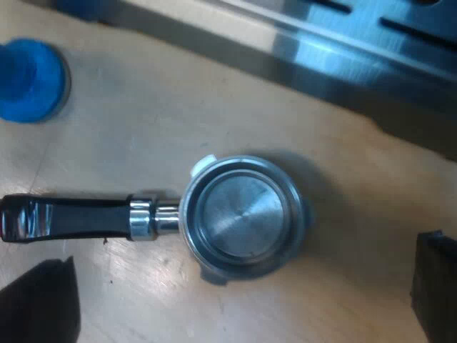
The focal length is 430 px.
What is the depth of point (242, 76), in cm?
25.0
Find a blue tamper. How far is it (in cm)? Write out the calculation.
Position in the image: (33, 71)
Opposite edges: (34, 40), (34, 121)
Size in the image = 121 − 40 = 81 px
Physical size ≈ 4.7 cm
Distance = focal length × physical size / size in the image = 430 × 4.7 / 81 = 25.0 cm
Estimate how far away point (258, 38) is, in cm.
19.5
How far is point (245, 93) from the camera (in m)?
0.249
